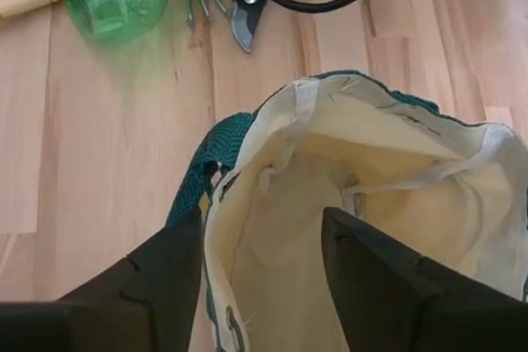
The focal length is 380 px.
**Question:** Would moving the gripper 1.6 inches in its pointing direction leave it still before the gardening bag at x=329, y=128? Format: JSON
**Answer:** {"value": true}

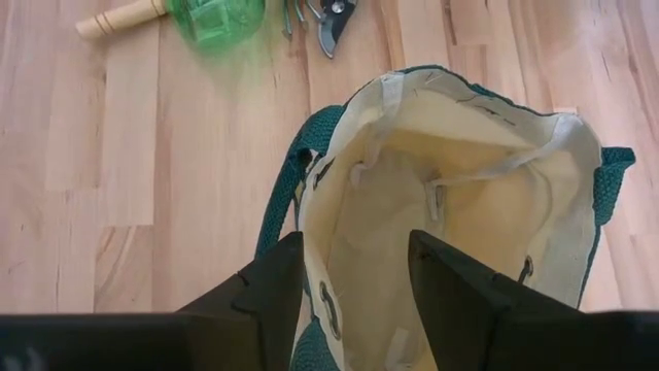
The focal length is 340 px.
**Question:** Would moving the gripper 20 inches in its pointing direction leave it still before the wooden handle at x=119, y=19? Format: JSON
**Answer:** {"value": false}

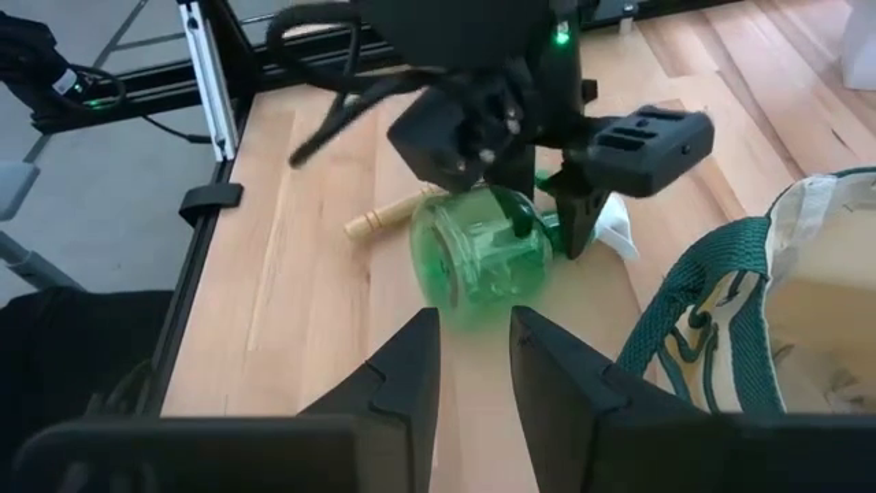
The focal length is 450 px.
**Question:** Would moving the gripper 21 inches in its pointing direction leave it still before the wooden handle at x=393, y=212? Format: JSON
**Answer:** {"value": false}

